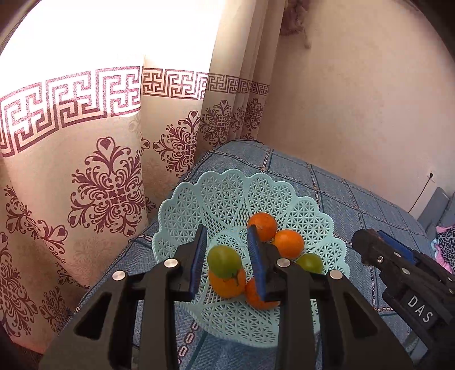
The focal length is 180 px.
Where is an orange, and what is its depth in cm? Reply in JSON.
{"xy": [266, 224], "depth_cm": 20.3}
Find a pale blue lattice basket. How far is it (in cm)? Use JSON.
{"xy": [221, 202], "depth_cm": 23.3}
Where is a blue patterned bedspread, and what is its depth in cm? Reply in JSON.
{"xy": [354, 208], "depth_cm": 32.9}
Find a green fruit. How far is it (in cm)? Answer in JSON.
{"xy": [310, 262], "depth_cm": 15.9}
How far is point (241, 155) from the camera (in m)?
0.397
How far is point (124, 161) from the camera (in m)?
0.167
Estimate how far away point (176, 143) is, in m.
0.296
